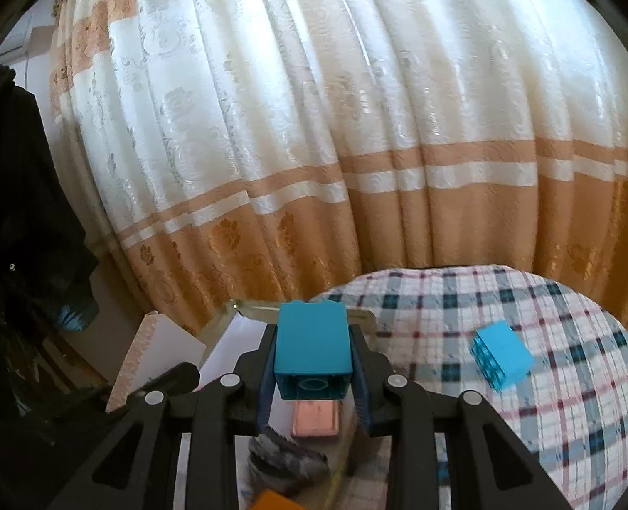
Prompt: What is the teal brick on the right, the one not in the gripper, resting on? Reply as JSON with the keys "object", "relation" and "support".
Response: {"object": "teal brick", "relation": "on", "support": "checked cloth"}

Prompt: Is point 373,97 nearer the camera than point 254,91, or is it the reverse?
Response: point 373,97

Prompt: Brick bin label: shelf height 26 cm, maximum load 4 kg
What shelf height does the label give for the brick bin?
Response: 26 cm

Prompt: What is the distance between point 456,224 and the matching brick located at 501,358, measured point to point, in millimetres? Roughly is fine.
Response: 237 millimetres

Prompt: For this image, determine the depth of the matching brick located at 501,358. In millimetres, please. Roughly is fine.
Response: 174 millimetres

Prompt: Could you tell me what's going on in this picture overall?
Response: A black two-fingered gripper is holding a teal toy brick in front of a patterned cloth surface. Beside the cloth is a tray with a few items in it, including a pink block and a crumpled dark grey thing. Shiny cream and orange-brown fabric hangs across the background.

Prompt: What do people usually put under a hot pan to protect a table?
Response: A trivet or heatproof mat

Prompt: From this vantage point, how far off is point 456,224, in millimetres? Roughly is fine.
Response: 357 millimetres

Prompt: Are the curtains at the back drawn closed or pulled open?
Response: The curtains are drawn closed.

